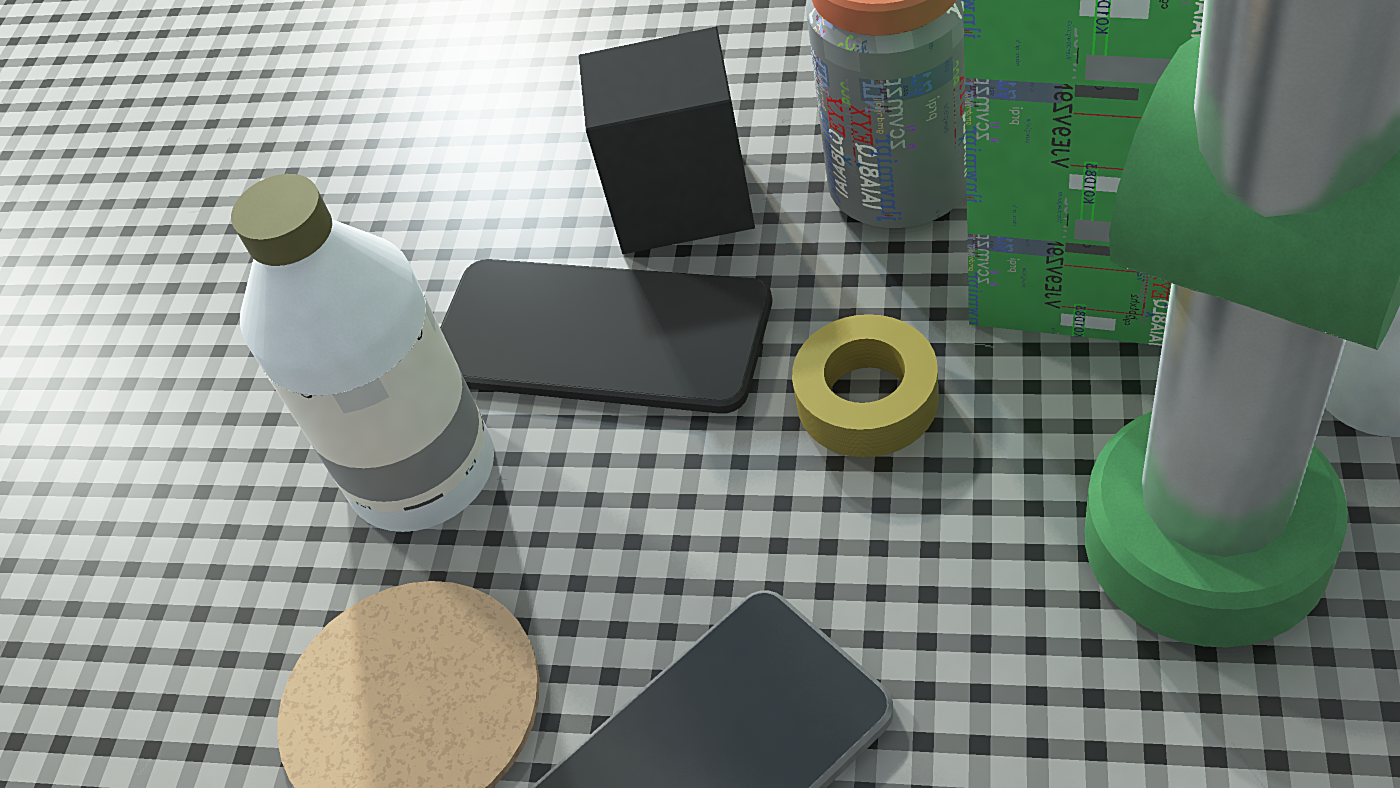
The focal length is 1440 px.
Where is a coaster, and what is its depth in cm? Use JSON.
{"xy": [411, 693], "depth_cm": 53.2}
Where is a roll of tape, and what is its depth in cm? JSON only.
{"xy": [874, 418], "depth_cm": 55.5}
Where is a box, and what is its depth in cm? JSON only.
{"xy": [665, 140], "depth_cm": 60.3}
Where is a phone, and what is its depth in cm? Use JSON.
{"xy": [608, 334], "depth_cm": 61.6}
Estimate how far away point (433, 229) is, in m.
0.684
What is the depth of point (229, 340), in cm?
66.2
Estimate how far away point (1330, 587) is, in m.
0.504
